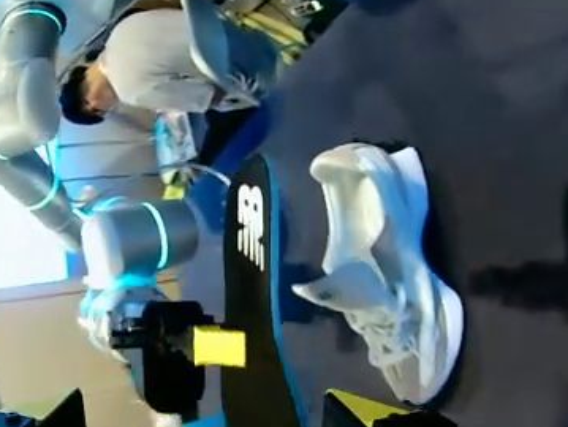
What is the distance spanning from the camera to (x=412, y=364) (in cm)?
29.3

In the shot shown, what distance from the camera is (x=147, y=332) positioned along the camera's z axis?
0.25m

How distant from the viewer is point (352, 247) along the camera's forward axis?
1.205ft

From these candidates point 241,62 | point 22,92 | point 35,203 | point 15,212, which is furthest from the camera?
point 15,212

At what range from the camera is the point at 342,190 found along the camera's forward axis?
37.4 cm

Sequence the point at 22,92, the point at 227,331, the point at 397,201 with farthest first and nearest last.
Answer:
1. the point at 22,92
2. the point at 397,201
3. the point at 227,331

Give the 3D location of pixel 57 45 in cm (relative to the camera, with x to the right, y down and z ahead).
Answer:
(-37.3, -32.8, 44.7)

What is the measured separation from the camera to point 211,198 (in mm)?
853

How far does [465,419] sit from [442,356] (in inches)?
3.89

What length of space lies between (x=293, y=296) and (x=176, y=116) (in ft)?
4.33

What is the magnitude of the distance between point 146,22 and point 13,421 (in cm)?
117.0

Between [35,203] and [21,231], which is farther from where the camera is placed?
[21,231]

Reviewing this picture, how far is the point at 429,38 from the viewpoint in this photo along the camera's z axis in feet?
1.08

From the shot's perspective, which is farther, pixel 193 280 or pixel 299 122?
pixel 193 280

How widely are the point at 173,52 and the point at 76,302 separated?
1.85 m

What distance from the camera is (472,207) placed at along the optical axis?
312mm

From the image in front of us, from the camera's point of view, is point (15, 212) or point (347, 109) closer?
point (347, 109)

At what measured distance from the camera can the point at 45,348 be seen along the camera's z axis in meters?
1.74

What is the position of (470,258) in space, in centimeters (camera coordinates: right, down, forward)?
(20.0, 3.7, 31.4)

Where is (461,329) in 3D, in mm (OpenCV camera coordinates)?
(193, 109, 302)

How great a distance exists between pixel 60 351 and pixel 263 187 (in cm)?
240.2

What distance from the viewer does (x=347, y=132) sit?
0.46 metres

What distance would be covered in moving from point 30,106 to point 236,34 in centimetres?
90.6
